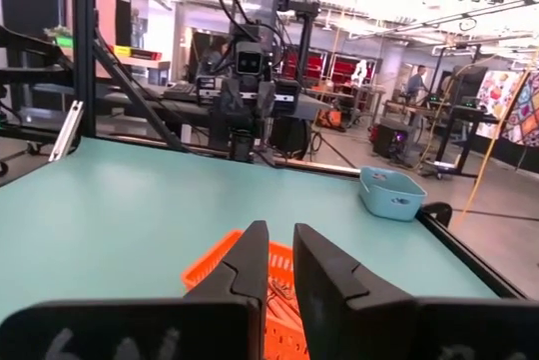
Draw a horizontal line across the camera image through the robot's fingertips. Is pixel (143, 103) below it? No.
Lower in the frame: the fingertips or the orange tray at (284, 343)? The orange tray at (284, 343).
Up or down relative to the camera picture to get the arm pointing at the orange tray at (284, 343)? Down.
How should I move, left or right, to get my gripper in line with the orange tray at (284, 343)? Right.
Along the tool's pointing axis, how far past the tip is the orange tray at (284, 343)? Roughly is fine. ~0.10 m.
